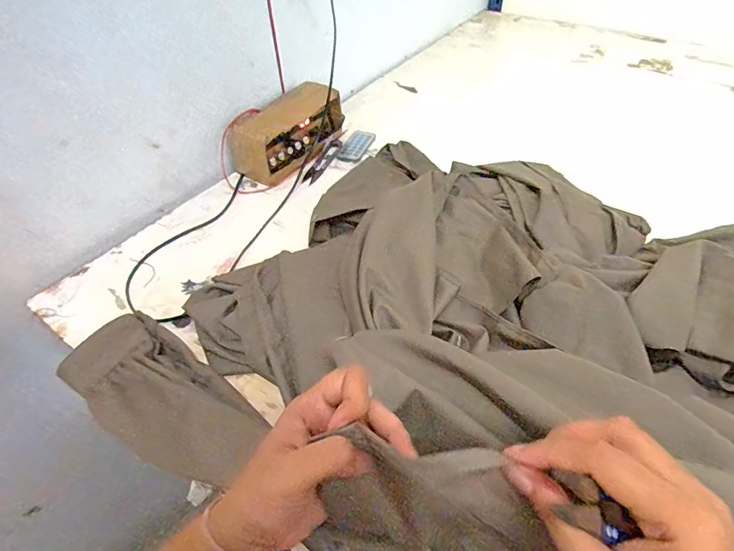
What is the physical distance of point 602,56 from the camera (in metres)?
0.889

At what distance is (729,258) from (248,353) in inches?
19.60

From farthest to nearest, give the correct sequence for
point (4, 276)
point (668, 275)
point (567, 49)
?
1. point (567, 49)
2. point (4, 276)
3. point (668, 275)

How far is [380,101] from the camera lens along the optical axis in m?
0.795

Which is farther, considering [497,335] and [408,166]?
[408,166]

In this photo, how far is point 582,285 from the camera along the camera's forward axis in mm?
395

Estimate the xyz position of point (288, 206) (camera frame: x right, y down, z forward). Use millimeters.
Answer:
(-112, -98, 604)

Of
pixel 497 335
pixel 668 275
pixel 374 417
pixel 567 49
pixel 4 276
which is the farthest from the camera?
pixel 567 49

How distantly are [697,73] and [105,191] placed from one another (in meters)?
1.034

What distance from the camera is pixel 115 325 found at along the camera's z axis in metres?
0.431

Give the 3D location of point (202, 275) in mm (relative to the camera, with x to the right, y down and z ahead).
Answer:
(-201, 0, 520)

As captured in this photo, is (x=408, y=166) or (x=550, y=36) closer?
(x=408, y=166)

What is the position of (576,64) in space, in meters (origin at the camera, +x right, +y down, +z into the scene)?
(0.435, -0.437, 0.883)

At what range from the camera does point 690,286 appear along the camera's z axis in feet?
1.327

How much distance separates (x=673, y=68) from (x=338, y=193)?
2.468 ft

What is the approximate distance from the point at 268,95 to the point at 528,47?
0.622 metres

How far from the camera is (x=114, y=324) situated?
0.431 m

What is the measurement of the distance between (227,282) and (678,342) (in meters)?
0.442

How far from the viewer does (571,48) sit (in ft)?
3.001

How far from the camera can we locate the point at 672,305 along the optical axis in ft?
1.283

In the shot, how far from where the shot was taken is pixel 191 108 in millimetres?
552

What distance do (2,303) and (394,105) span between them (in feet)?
2.175

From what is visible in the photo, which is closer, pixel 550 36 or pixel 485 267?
pixel 485 267
